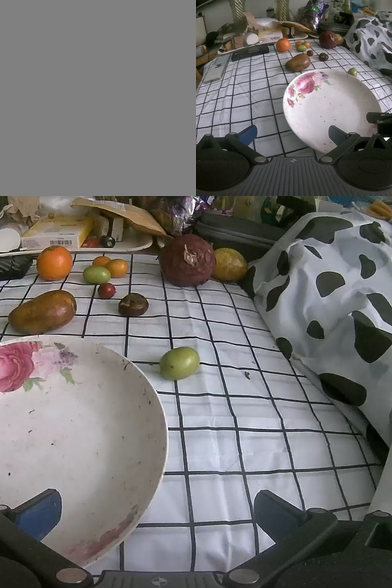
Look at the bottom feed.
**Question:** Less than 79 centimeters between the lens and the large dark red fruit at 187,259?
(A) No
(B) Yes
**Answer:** B

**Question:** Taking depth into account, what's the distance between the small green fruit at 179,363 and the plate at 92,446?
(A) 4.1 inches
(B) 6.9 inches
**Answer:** A

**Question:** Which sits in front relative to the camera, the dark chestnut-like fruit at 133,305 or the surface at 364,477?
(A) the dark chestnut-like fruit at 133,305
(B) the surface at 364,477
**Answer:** B

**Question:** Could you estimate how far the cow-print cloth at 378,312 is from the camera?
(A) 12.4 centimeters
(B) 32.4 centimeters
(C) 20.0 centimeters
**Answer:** B

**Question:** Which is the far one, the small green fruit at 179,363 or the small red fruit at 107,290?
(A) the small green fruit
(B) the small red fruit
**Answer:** B

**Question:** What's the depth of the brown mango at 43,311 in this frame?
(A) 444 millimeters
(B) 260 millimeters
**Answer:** B

